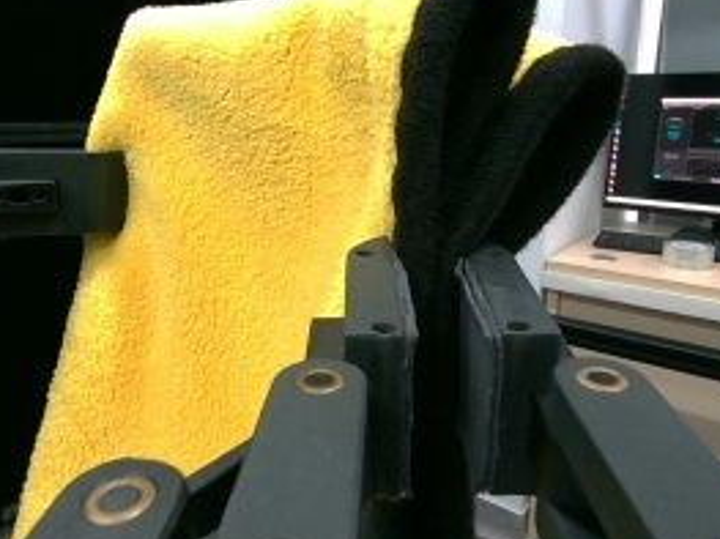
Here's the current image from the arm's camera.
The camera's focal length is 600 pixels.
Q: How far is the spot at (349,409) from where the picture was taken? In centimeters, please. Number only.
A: 6.5
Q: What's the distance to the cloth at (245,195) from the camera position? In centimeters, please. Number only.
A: 15.3
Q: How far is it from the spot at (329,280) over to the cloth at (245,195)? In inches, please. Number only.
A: 1.5
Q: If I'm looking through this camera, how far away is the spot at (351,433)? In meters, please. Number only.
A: 0.061
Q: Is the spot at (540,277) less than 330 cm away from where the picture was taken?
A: yes
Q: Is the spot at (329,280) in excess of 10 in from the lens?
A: no
